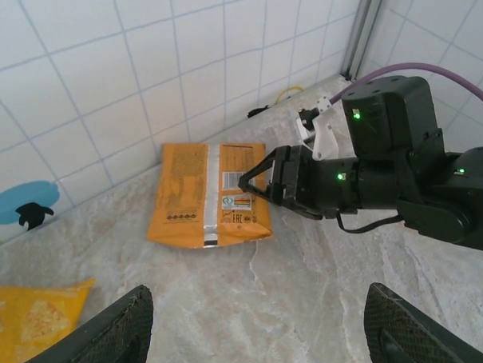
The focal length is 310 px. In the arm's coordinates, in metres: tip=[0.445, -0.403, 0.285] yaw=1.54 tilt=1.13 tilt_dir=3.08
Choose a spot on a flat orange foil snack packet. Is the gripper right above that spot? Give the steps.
Flat orange foil snack packet: at (208, 193)
Where the gripper would land: below the picture
Gap right in the picture: about -0.049 m
Gap up in the picture: about 0.220 m
Picture right, in the arm's axes = (cos(yaw), sin(yaw)) = (cos(1.54), sin(1.54)) = (0.031, 1.000)
Picture up, in the arm's axes = (-sin(yaw), cos(yaw)) = (-1.000, 0.031)
Move = gap right * picture right + gap up * picture up = -0.049 * (0.031, 1.000) + 0.220 * (-1.000, 0.031) = (-0.222, -0.042) m
Target = tip + move = (0.445, -0.403) + (-0.222, -0.042) = (0.223, -0.445) m
Distance to move = sqrt((-0.222)^2 + (-0.042)^2) = 0.226 m
Lined up (within 0.02 m)? 0.226 >= 0.02, so no
